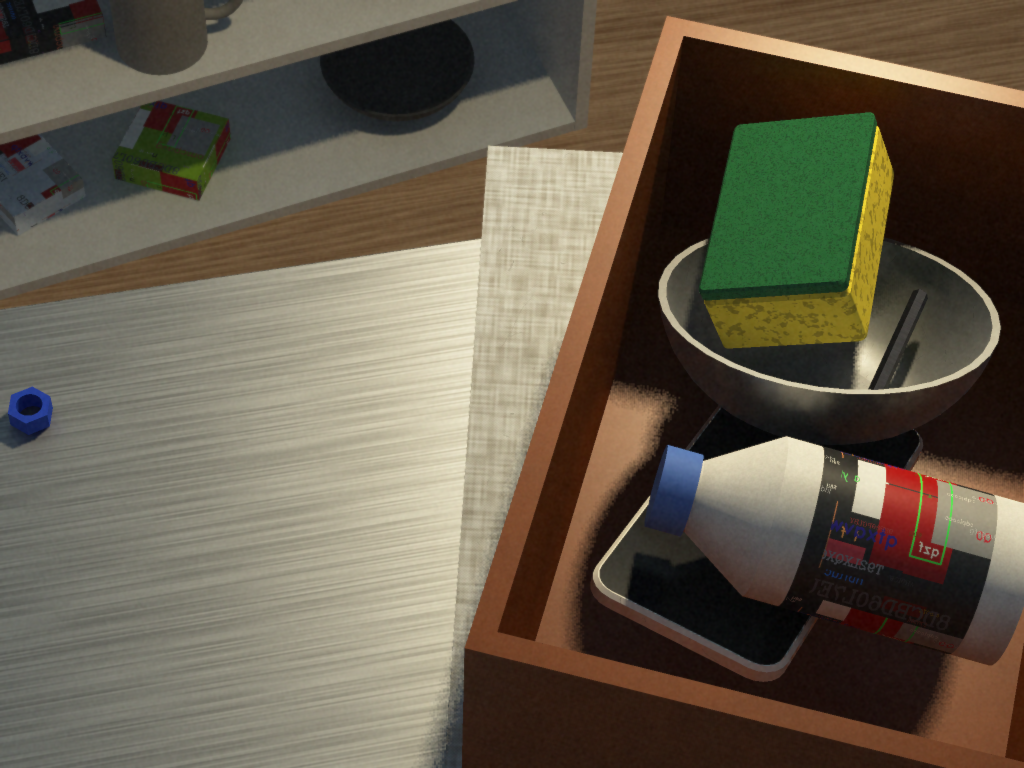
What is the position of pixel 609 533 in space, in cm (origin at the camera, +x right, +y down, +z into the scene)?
(3.9, 5.9, 96.0)

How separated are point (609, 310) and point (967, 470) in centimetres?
17.3

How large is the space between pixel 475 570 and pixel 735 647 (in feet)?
0.469

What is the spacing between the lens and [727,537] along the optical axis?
0.834 metres

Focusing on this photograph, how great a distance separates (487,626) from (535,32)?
154.2 centimetres

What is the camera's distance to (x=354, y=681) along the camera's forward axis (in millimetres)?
922

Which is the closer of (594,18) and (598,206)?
(598,206)

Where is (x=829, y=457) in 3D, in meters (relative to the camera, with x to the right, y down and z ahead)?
(0.110, 0.026, 0.840)

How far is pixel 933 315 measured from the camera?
955 mm

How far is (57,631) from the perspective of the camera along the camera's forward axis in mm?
931

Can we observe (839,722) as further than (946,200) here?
No

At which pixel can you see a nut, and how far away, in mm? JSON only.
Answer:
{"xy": [27, 401], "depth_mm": 989}

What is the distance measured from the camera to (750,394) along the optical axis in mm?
878

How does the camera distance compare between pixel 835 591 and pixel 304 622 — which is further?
pixel 304 622

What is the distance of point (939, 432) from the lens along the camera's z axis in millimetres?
993

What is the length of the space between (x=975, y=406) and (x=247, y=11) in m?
1.180

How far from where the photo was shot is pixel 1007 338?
102.2 cm

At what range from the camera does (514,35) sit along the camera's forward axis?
2.315 meters

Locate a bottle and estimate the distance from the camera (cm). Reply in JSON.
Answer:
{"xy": [853, 542], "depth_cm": 82.4}
